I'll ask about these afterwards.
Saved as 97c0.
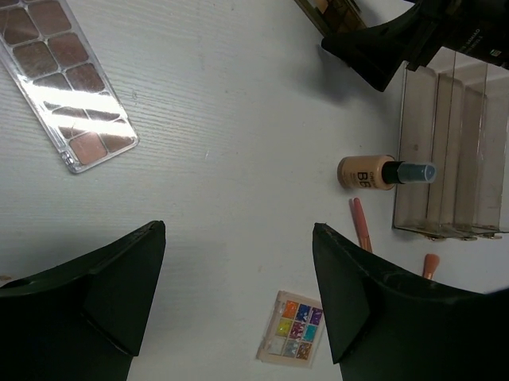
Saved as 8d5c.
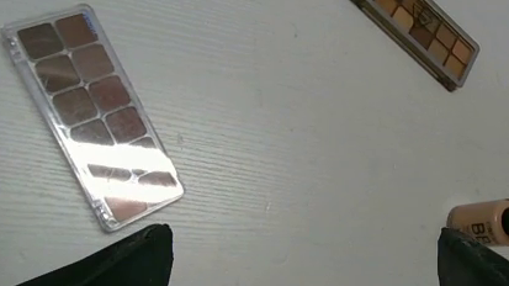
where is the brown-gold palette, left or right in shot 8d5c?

right

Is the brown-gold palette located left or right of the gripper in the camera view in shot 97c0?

left

